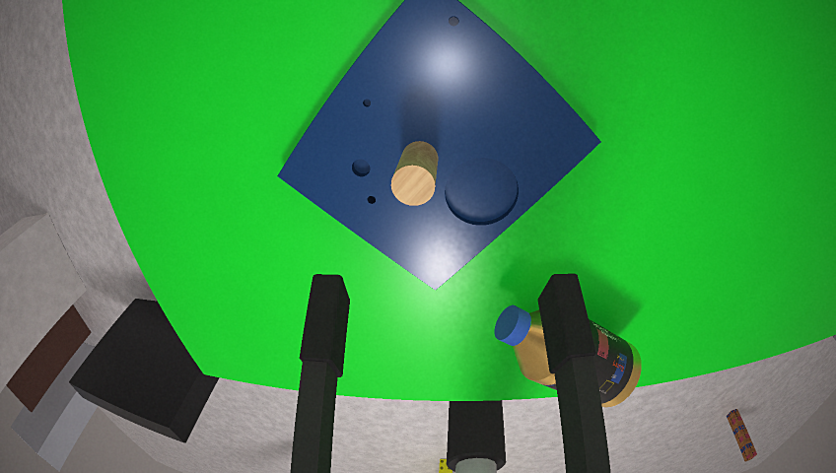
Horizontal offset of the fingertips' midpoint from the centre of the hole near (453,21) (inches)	3.5 inches
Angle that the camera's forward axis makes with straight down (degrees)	32 deg
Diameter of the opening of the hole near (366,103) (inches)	0.2 inches
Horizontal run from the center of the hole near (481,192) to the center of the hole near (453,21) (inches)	4.5 inches
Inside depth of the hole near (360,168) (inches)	0.2 inches
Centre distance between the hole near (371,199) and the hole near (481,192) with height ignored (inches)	3.0 inches
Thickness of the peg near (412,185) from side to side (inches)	0.9 inches
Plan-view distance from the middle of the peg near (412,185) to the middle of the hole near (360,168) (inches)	1.6 inches
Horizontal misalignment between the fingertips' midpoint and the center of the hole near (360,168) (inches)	2.4 inches
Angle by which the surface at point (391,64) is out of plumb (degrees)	90 deg
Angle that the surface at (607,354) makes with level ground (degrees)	58 deg
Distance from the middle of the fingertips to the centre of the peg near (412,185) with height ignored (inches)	0.8 inches
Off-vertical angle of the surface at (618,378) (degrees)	57 deg
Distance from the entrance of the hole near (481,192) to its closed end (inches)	0.2 inches
